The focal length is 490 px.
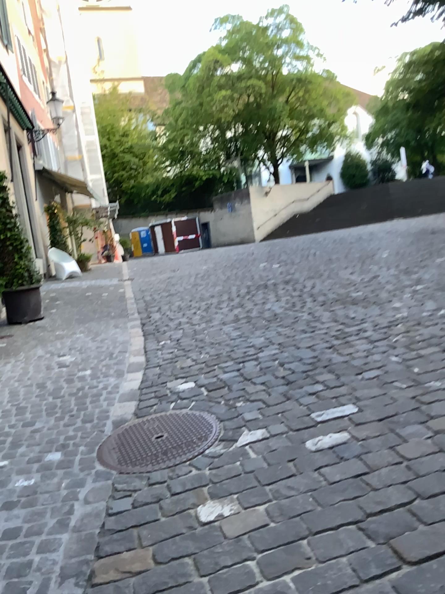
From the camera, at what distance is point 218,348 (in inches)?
169

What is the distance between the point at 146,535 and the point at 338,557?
0.77 m

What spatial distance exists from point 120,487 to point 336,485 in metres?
1.02

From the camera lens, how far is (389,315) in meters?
4.39

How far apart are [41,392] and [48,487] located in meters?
1.44

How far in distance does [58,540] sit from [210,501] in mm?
646

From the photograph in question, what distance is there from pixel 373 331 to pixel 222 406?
1.59 meters

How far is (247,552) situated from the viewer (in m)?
1.79

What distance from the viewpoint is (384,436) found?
7.89ft

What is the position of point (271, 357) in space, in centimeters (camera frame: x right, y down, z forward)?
(39, 52, 384)

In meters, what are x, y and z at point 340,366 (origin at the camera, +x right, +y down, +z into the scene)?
(0.82, 0.53, 3.40)

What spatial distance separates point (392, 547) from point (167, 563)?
0.81m

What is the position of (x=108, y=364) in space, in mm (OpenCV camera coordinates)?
(-987, 647, 4309)

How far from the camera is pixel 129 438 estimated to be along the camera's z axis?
9.34ft

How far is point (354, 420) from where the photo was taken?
261cm

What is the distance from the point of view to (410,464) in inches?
85.0

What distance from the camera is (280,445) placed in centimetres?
248

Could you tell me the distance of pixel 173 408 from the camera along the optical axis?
10.5ft
